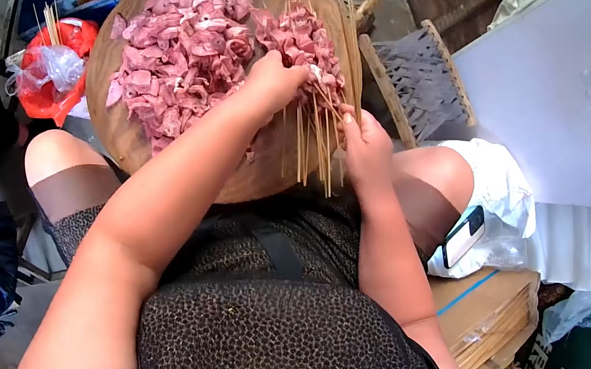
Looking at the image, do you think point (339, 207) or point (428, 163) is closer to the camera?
point (428, 163)

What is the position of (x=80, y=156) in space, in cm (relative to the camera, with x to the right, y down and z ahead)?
(-29.9, -3.9, 33.7)

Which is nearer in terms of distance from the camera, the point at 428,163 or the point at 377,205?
the point at 377,205

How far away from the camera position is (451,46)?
2.569 ft

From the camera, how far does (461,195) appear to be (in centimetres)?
38.4

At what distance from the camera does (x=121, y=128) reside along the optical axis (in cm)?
42.1

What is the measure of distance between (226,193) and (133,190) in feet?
0.668

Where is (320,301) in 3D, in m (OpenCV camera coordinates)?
(0.025, 0.101, 0.244)

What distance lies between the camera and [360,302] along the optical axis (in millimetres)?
253

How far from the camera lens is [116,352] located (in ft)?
0.512

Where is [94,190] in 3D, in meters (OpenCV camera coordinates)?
(-0.276, 0.010, 0.343)

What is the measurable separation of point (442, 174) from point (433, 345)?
229 millimetres

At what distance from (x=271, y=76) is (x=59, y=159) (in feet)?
0.997

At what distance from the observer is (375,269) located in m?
0.360

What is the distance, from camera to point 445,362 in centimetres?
26.9

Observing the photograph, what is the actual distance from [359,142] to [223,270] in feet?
0.741

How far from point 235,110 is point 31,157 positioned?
312 mm

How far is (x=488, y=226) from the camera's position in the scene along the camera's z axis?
0.664m

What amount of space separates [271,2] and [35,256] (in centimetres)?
105.5

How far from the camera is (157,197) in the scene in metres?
0.238

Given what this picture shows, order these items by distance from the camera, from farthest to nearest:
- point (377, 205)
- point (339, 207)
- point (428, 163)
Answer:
point (339, 207), point (428, 163), point (377, 205)

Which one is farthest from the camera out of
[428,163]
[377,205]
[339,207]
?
[339,207]
